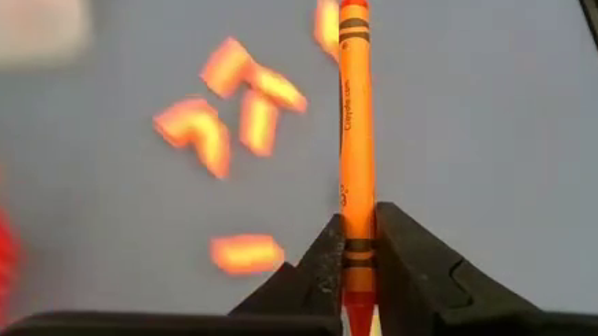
Along the camera's viewing axis, pixel x=420, y=273 is 7.1 cm out.
The camera is separated from pixel x=265, y=324 by 3.5 cm.
Pixel x=597, y=264 has a depth from the camera of 20.0 cm.
The distance between the camera and pixel x=428, y=7 comes out to 25.5 cm.
Seen from the camera, of pixel x=133, y=291 and pixel x=170, y=8 the further one is pixel x=170, y=8.
As the crow flies, pixel x=420, y=273 to pixel x=170, y=8 is 21.0 cm.
Pixel x=361, y=287 appears at a camera distance of 8.9 cm.
